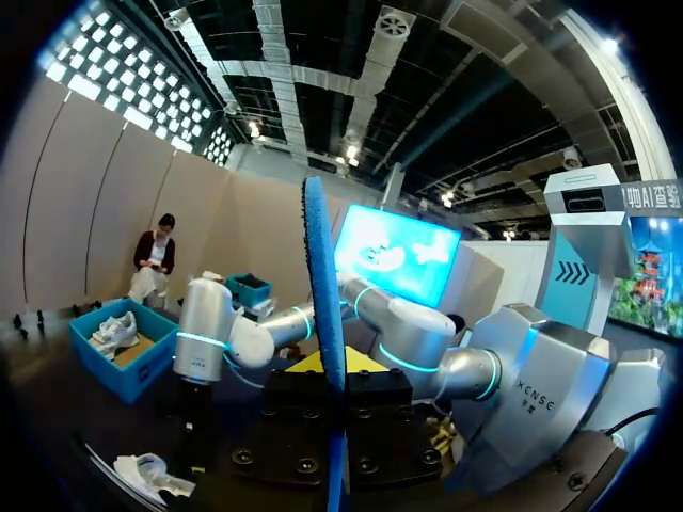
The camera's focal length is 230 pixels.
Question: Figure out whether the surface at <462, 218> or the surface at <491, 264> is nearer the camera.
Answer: The surface at <491, 264>

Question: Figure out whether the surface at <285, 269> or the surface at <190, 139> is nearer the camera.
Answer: The surface at <285, 269>

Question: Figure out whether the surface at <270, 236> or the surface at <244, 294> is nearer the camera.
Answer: The surface at <244, 294>

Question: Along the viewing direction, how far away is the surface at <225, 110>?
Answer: 16.3 ft

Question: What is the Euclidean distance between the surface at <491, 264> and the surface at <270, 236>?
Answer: 8.8 ft

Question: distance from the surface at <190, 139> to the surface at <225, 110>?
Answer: 4.6 ft

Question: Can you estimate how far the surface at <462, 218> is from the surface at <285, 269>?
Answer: 22.6 ft

